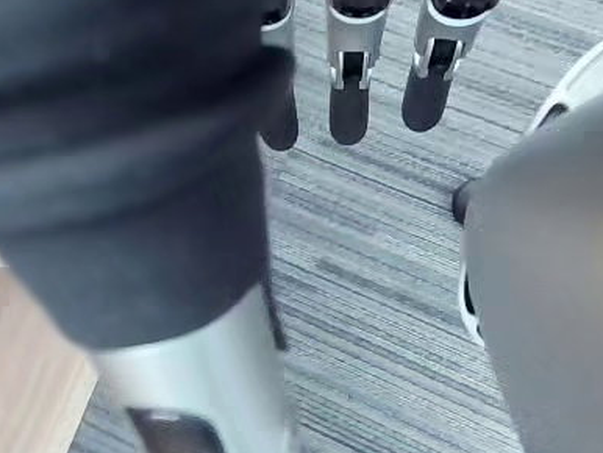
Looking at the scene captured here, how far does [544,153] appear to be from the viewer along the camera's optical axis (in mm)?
130

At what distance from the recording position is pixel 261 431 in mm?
65

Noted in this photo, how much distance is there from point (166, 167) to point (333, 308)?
56.0 cm

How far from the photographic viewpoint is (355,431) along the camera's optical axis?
574 millimetres

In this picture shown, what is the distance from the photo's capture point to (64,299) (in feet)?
0.16

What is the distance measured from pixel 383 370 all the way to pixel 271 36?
517 millimetres

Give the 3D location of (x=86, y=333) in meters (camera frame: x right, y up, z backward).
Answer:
(-0.024, -0.012, -0.052)

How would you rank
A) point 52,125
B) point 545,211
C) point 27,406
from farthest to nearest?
1. point 27,406
2. point 545,211
3. point 52,125

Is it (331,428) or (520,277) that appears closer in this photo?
(520,277)

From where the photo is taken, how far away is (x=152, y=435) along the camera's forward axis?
5.9 centimetres

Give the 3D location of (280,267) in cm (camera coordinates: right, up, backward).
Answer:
(-2.8, -5.3, -60.5)

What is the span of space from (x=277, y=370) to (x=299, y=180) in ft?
1.80

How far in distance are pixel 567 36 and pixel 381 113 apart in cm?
23.4

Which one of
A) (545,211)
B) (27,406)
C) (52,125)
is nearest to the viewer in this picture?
(52,125)

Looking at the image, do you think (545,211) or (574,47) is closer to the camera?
(545,211)

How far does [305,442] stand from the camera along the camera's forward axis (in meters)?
0.58

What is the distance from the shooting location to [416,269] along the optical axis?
0.58m

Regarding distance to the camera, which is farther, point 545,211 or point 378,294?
point 378,294

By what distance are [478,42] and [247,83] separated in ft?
2.05

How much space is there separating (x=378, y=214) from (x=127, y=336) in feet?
1.82

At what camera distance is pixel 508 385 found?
146 millimetres

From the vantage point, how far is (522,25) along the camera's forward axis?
1.944 ft

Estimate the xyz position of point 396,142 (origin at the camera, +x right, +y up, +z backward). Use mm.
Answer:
(117, 104, -600)
